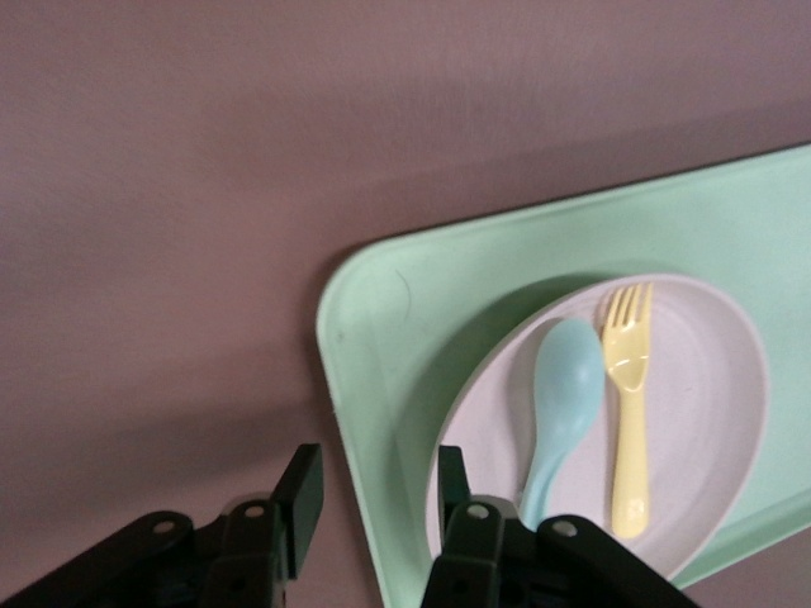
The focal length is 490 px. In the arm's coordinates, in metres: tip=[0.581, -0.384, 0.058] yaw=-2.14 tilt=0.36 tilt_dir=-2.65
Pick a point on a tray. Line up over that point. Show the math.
Tray: at (415, 309)
Where the gripper would land: (349, 427)
Gap right in the picture ≈ 0.031 m
Gap up in the picture ≈ 0.047 m
Picture right, in the arm's axes = (cos(yaw), sin(yaw)) = (cos(-2.14), sin(-2.14)) = (-0.539, -0.842)
Picture up, in the arm's axes = (-sin(yaw), cos(yaw)) = (0.842, -0.539)
Move = gap right × picture right + gap up × picture up = 0.031 × (-0.539, -0.842) + 0.047 × (0.842, -0.539) = (0.023, -0.051) m
Goal = tip + move = (0.581, -0.384) + (0.023, -0.051) = (0.604, -0.435) m
Length of the move = √(0.023² + (-0.051)²) = 0.056 m
Lined up before the move (within 0.02 m)? 0.056 ≥ 0.02, so no
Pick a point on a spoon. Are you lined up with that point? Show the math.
Spoon: at (570, 373)
Where the gripper would land: (349, 427)
Gap right in the picture ≈ 0.099 m
Gap up in the picture ≈ 0.017 m
Picture right, in the arm's axes = (cos(yaw), sin(yaw)) = (cos(-2.14), sin(-2.14)) = (-0.539, -0.842)
Picture up, in the arm's axes = (-sin(yaw), cos(yaw)) = (0.842, -0.539)
Move = gap right × picture right + gap up × picture up = 0.099 × (-0.539, -0.842) + 0.017 × (0.842, -0.539) = (-0.039, -0.093) m
Goal = tip + move = (0.581, -0.384) + (-0.039, -0.093) = (0.542, -0.477) m
Length of the move = √((-0.039)² + (-0.093)²) = 0.101 m
Lined up (within 0.02 m)? 0.101 ≥ 0.02, so no
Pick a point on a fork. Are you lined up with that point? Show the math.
Fork: at (626, 329)
Where the gripper would land: (349, 427)
Gap right in the picture ≈ 0.135 m
Gap up in the picture ≈ 0.030 m
Picture right, in the arm's axes = (cos(yaw), sin(yaw)) = (cos(-2.14), sin(-2.14)) = (-0.539, -0.842)
Picture up, in the arm's axes = (-sin(yaw), cos(yaw)) = (0.842, -0.539)
Move = gap right × picture right + gap up × picture up = 0.135 × (-0.539, -0.842) + 0.030 × (0.842, -0.539) = (-0.048, -0.130) m
Goal = tip + move = (0.581, -0.384) + (-0.048, -0.130) = (0.533, -0.514) m
Length of the move = √((-0.048)² + (-0.130)²) = 0.139 m
Lined up (within 0.02 m)? 0.139 ≥ 0.02, so no
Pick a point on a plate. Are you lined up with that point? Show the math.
Plate: at (707, 376)
Where the gripper would land: (349, 427)
Gap right in the picture ≈ 0.198 m
Gap up in the picture ≈ -0.005 m, ignoring height (the point only appears above the landing spot because of the viewpoint)
Picture right, in the arm's axes = (cos(yaw), sin(yaw)) = (cos(-2.14), sin(-2.14)) = (-0.539, -0.842)
Picture up, in the arm's axes = (-sin(yaw), cos(yaw)) = (0.842, -0.539)
Move = gap right × picture right + gap up × picture up = 0.198 × (-0.539, -0.842) + (-0.005) × (0.842, -0.539) = (-0.111, -0.164) m
Goal = tip + move = (0.581, -0.384) + (-0.111, -0.164) = (0.470, -0.548) m
Length of the move = √((-0.111)² + (-0.164)²) = 0.198 m
Lined up (within 0.02 m)? 0.198 ≥ 0.02, so no
